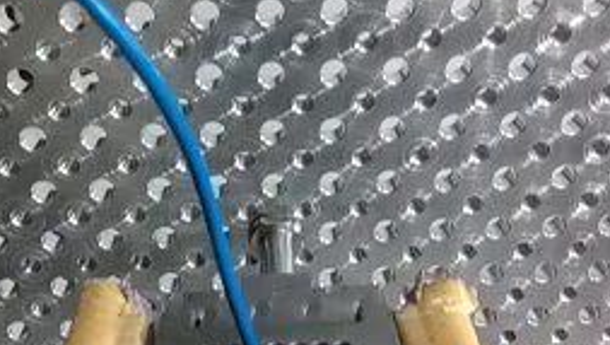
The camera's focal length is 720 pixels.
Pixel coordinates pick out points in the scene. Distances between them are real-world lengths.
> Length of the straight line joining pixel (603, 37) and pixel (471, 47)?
41 mm
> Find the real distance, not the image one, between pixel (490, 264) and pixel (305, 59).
106 mm
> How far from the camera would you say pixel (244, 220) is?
257 mm
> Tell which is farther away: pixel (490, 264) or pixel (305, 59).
pixel (490, 264)
